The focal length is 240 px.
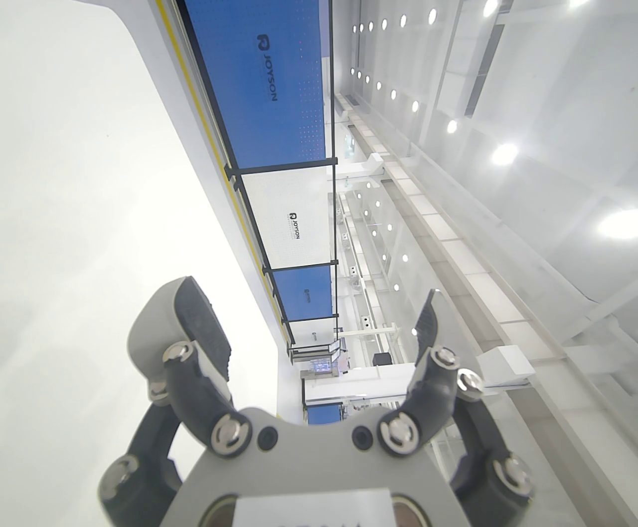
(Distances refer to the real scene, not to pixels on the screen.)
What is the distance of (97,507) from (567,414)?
4.611 metres

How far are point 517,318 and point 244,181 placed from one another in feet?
15.102

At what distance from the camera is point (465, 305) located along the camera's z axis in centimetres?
450.1

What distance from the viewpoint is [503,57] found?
364.2 cm

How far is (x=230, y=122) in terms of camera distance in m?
1.952

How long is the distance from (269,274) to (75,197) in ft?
9.193

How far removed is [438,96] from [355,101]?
206.16 inches

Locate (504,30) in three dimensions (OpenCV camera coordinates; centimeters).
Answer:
(313.3, -413.8, 354.8)

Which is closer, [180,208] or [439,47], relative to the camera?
[180,208]

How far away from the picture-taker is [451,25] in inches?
177.30

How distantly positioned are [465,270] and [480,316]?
2.904 ft

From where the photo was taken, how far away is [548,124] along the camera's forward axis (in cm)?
314.4

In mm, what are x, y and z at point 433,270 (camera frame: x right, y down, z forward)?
(2660, -167, 5071)

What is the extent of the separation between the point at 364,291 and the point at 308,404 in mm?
3620

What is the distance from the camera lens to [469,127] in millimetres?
4513

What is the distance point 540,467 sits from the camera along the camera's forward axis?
304.3 cm

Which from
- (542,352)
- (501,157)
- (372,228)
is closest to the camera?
(542,352)

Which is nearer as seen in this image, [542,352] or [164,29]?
[164,29]

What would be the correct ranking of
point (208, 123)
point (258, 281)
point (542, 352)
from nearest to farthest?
point (208, 123), point (258, 281), point (542, 352)

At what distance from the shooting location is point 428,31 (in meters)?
5.204

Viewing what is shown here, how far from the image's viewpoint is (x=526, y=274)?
11.933 feet

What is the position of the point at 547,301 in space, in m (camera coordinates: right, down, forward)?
(3.512, 0.351, 3.361)

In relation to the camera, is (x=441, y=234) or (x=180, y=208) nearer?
(x=180, y=208)
